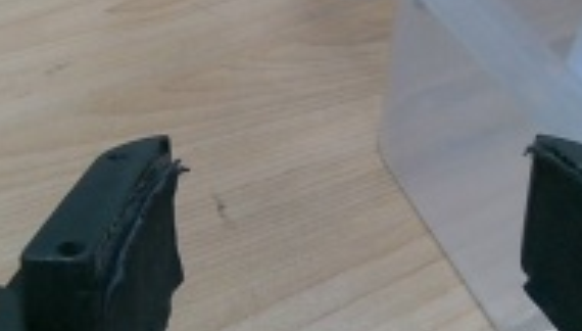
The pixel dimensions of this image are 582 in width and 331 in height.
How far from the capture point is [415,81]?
0.685 feet

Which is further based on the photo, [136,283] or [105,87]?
[105,87]

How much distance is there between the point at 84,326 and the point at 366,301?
0.156m

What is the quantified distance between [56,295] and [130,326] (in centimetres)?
1.3

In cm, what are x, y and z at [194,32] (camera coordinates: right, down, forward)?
(-4.3, -5.9, 29.1)

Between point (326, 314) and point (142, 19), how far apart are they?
159 mm

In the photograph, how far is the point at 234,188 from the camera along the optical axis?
0.802 ft

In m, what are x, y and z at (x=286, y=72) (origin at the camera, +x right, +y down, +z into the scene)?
(-0.002, -0.039, 0.277)

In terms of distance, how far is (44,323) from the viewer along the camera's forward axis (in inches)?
2.85

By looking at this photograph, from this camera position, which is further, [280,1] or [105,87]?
[280,1]

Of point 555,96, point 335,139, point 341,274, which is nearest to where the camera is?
point 555,96

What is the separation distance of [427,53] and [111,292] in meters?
0.143

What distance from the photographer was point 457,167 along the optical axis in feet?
0.677

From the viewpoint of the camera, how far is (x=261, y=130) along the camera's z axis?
0.260m

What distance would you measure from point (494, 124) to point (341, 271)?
7.5 cm

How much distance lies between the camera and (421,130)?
0.217 meters

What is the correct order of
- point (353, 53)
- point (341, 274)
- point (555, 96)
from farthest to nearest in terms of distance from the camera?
point (353, 53) → point (341, 274) → point (555, 96)

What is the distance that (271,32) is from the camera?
29.1 centimetres

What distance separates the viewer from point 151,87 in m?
0.273

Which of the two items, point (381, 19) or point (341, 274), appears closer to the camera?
point (341, 274)

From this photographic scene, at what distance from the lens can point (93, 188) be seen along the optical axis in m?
0.087

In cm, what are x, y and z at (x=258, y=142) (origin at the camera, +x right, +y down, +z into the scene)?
(-1.2, -0.9, 25.6)

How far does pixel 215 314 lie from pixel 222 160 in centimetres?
6.1
